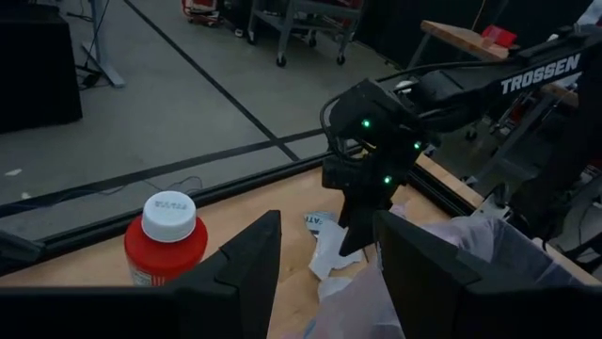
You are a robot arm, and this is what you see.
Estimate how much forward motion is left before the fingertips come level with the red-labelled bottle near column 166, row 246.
11.0 cm
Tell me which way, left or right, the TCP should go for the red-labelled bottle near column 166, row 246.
Left
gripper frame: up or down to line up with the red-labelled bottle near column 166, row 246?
Down
